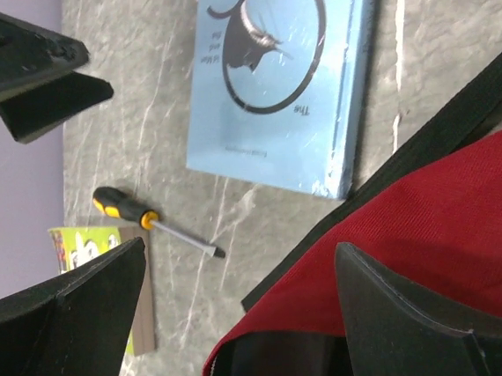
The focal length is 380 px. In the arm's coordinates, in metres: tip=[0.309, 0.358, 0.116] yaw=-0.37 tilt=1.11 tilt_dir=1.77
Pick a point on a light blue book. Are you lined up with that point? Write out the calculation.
Light blue book: pixel (281, 40)
Going straight down, the gripper lands at: (373, 232)
Error right in the image ≈ -0.054 m
Error up in the image ≈ 0.120 m
Image right, in the arm's axes = (cos(yaw), sin(yaw)) = (cos(-0.37), sin(-0.37)) = (0.932, -0.362)
Image up, in the arm's axes = (-sin(yaw), cos(yaw)) = (0.362, 0.932)
Move = error right × image right + error up × image up = -0.054 × (0.932, -0.362) + 0.120 × (0.362, 0.932) = (-0.007, 0.131) m
Goal = tip + move = (0.309, 0.358) + (-0.007, 0.131) = (0.302, 0.489) m
Distance to move = √((-0.007)² + 0.131²) = 0.131 m
Lined up (within 0.02 m)? 0.131 ≥ 0.02, so no
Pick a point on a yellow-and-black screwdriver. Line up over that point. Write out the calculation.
Yellow-and-black screwdriver: pixel (115, 203)
Going straight down, the gripper lands at: (373, 232)
Error right in the image ≈ -0.269 m
Error up in the image ≈ 0.014 m
Image right, in the arm's axes = (cos(yaw), sin(yaw)) = (cos(-0.37), sin(-0.37)) = (0.932, -0.362)
Image up, in the arm's axes = (-sin(yaw), cos(yaw)) = (0.362, 0.932)
Move = error right × image right + error up × image up = -0.269 × (0.932, -0.362) + 0.014 × (0.362, 0.932) = (-0.246, 0.110) m
Goal = tip + move = (0.309, 0.358) + (-0.246, 0.110) = (0.063, 0.468) m
Distance to move = √((-0.246)² + 0.110²) = 0.269 m
Lined up to begin with (within 0.02 m)? 0.269 ≥ 0.02, so no
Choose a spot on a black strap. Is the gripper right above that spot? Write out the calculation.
Black strap: pixel (450, 130)
Going straight down, the gripper lands at: (373, 232)
Error right in the image ≈ 0.042 m
Error up in the image ≈ 0.052 m
Image right, in the arm's axes = (cos(yaw), sin(yaw)) = (cos(-0.37), sin(-0.37)) = (0.932, -0.362)
Image up, in the arm's axes = (-sin(yaw), cos(yaw)) = (0.362, 0.932)
Move = error right × image right + error up × image up = 0.042 × (0.932, -0.362) + 0.052 × (0.362, 0.932) = (0.058, 0.033) m
Goal = tip + move = (0.309, 0.358) + (0.058, 0.033) = (0.367, 0.391) m
Distance to move = √(0.058² + 0.033²) = 0.067 m
Lined up (within 0.02 m)? 0.067 ≥ 0.02, so no
